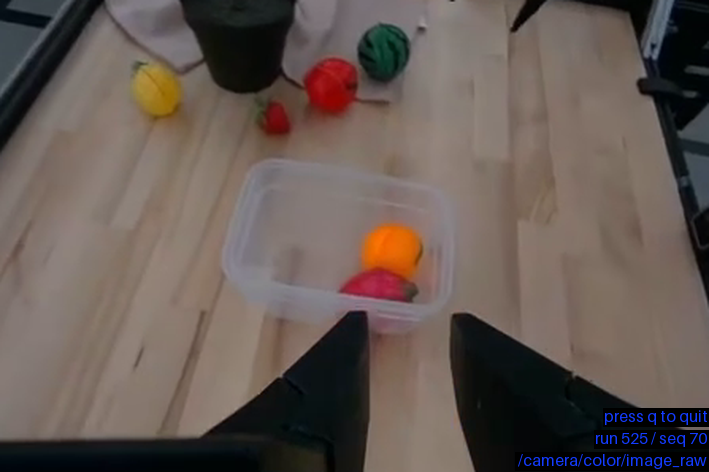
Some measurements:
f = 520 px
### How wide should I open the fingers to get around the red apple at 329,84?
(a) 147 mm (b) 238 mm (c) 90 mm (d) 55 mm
(d) 55 mm

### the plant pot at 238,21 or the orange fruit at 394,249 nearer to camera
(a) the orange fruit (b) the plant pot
(a) the orange fruit

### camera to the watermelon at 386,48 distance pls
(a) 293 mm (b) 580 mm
(b) 580 mm

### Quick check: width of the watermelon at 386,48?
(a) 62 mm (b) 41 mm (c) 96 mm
(a) 62 mm

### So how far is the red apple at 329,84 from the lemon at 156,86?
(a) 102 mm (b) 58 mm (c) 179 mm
(c) 179 mm

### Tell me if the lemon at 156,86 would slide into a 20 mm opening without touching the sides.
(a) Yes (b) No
(b) No

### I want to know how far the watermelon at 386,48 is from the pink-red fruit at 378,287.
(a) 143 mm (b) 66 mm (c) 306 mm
(c) 306 mm

